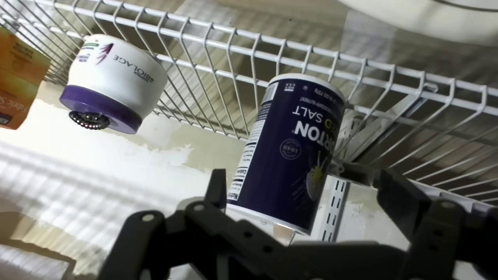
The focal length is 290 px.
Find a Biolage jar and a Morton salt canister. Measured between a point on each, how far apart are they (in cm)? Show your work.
Biolage jar: at (116, 75), depth: about 30.6 cm
Morton salt canister: at (288, 156), depth: about 24.3 cm
Gap across the image: about 19.4 cm
Depth gap = 30.6 - 24.3 = 6.3 cm
Distance = sqrt(gap across the image^2 + depth gap^2) = sqrt(19.4^2 + 6.3^2) = 20.4 cm
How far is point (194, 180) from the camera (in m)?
0.573
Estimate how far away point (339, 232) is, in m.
0.519
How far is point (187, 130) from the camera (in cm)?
59.9
